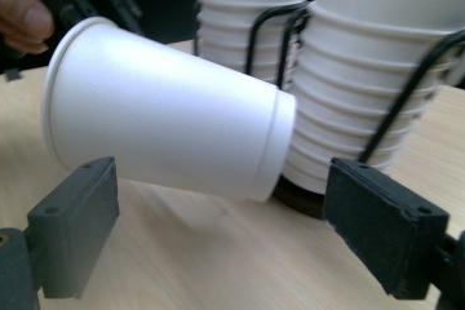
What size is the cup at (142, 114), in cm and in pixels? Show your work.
Physical size ≈ 12.0 cm
Opposite edges: (47, 77), (281, 169)
Size in pixels = √((281 − 47)² + (169 − 77)²) = 251 px
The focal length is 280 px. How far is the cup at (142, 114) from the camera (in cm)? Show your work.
Depth = focal length × physical size / size in pixels = 280 × 12.0 / 251 = 13.4 cm
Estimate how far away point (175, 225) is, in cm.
20.1
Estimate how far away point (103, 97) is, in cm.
13.0
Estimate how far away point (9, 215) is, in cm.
20.7
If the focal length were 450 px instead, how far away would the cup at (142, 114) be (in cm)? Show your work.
Depth = focal length × physical size / size in pixels = 450 × 12.0 / 251 = 21.5 cm
